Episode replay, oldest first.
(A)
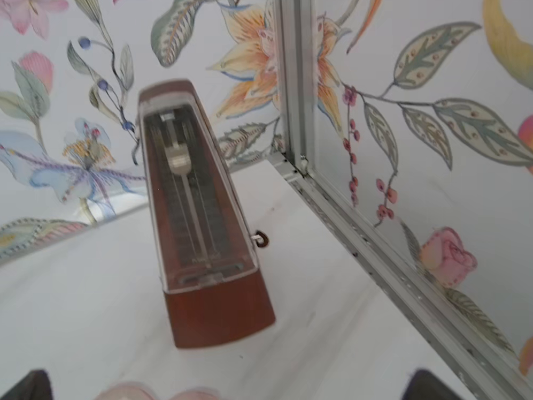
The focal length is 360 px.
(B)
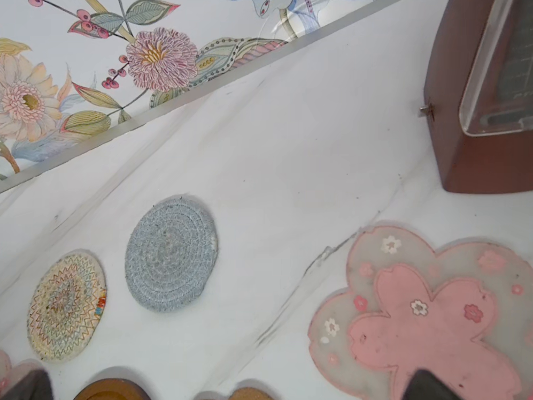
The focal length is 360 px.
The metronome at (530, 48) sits 21.7cm from the gripper's fingertips.
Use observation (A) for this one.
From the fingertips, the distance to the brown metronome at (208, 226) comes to 17.7cm.
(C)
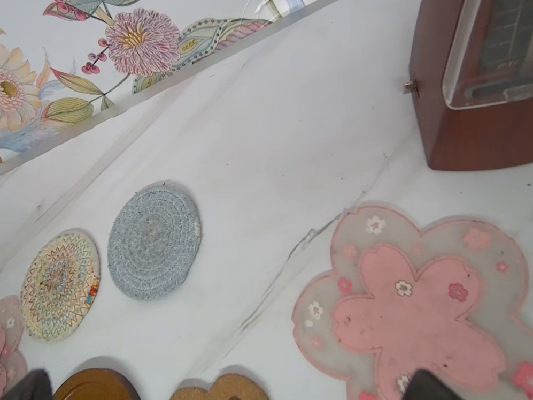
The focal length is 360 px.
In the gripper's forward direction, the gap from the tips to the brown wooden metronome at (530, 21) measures 13.1cm.
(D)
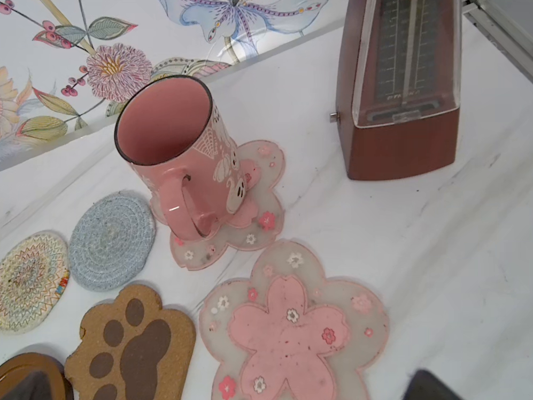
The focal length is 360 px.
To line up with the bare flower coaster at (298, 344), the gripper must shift right.
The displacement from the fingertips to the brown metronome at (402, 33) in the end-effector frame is 12.4cm to the right, 6.5cm up and 19.9cm forward.
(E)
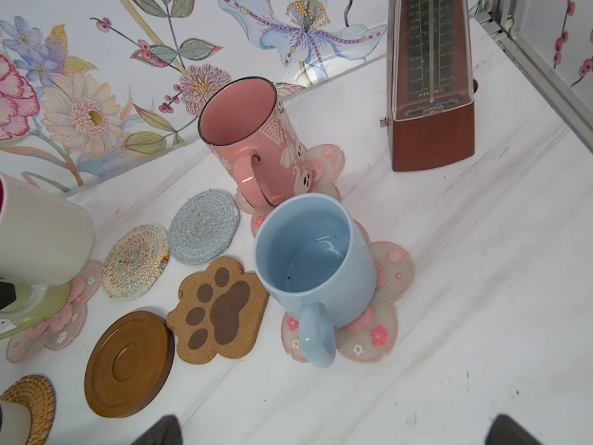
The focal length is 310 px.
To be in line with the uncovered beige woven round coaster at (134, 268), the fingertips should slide 25.7cm to the left.
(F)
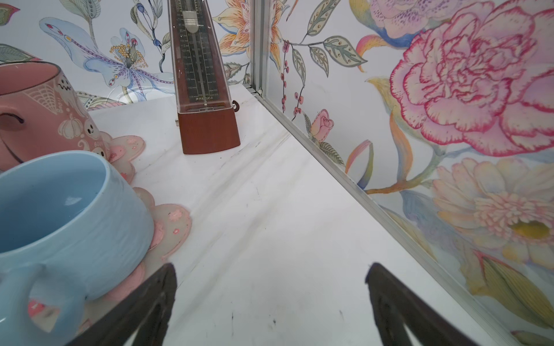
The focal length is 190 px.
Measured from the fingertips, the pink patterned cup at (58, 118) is 27.1cm away.
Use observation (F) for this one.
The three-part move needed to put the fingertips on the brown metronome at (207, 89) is 8.5cm to the left, 5.2cm up and 22.8cm forward.
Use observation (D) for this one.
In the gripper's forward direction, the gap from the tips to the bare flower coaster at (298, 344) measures 14.2cm.
